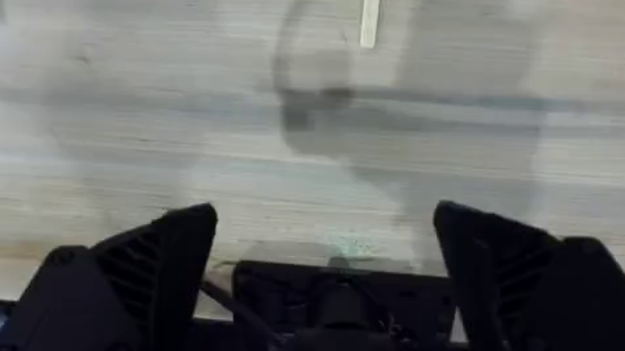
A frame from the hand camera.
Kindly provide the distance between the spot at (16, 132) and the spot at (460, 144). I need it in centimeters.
36.4
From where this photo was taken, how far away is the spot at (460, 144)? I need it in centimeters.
38.0
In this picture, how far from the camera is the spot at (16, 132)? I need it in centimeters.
40.5
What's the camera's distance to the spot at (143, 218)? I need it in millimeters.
427
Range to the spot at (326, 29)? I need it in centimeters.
35.6
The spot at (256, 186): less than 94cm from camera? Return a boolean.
True
